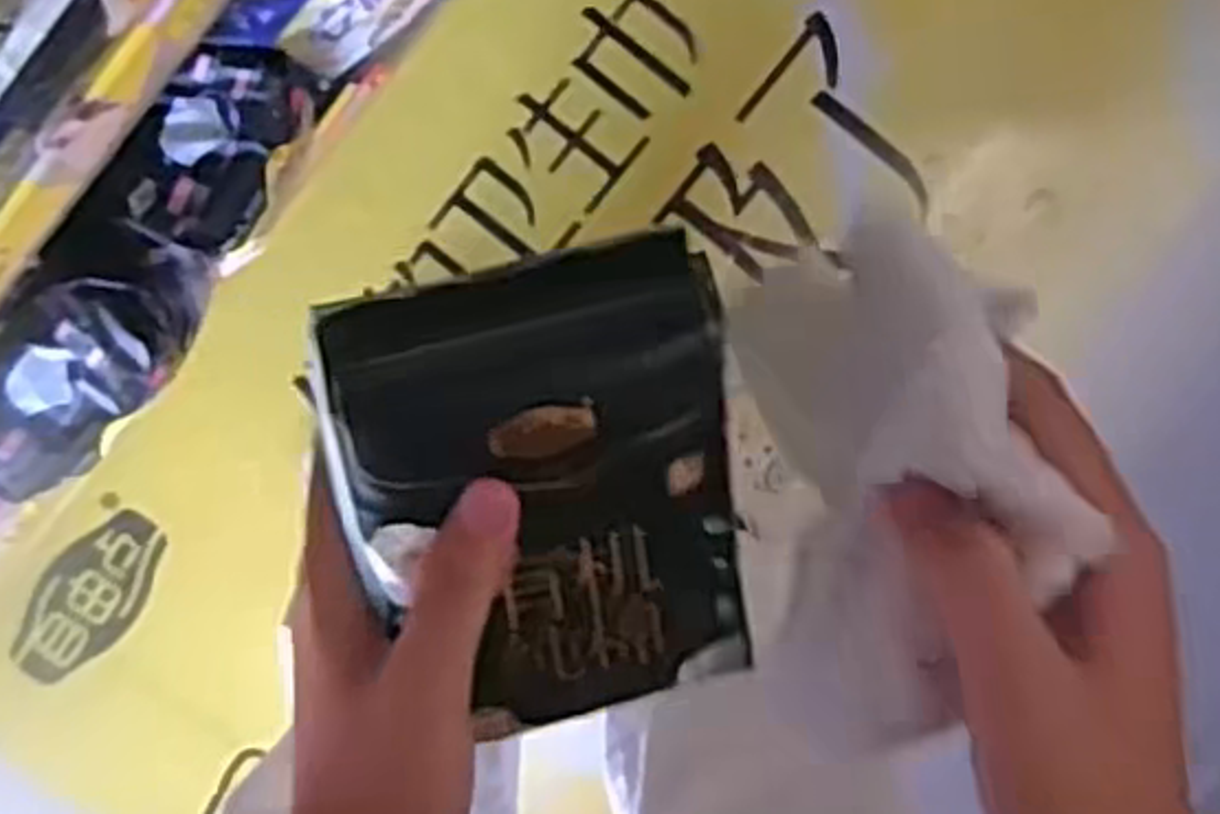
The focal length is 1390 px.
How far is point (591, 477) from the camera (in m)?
0.311
